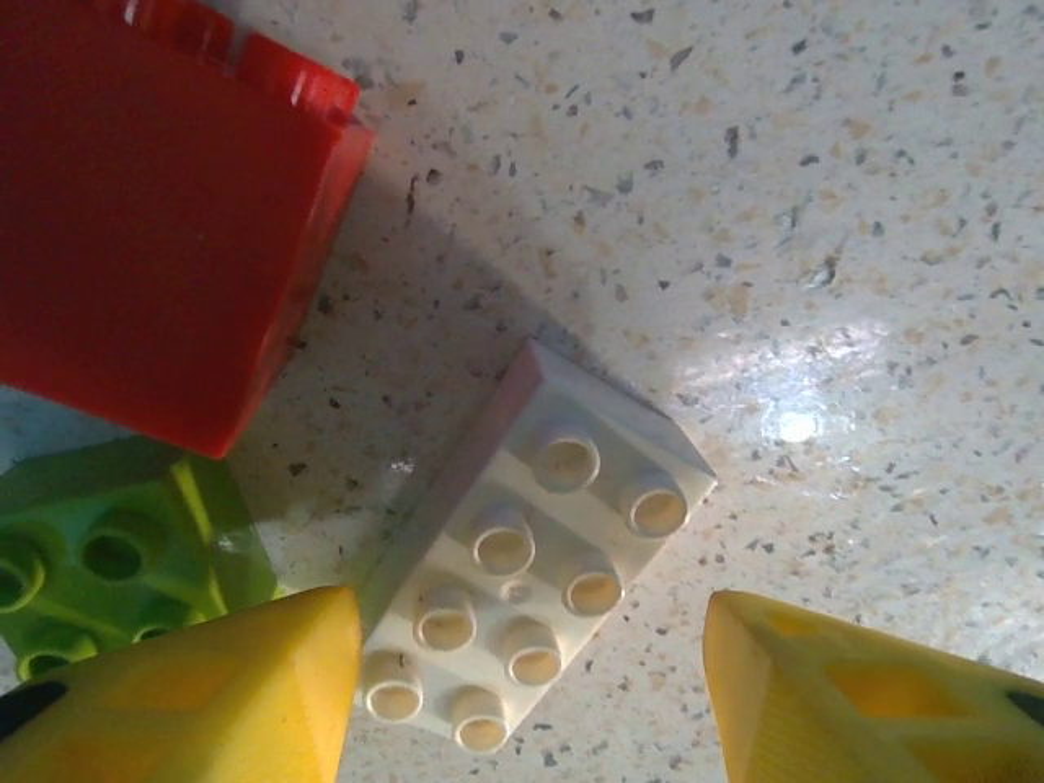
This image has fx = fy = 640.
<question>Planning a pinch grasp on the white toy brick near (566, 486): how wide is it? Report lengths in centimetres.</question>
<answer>3.4</answer>
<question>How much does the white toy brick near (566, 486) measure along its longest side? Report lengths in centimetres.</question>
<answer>6.5</answer>
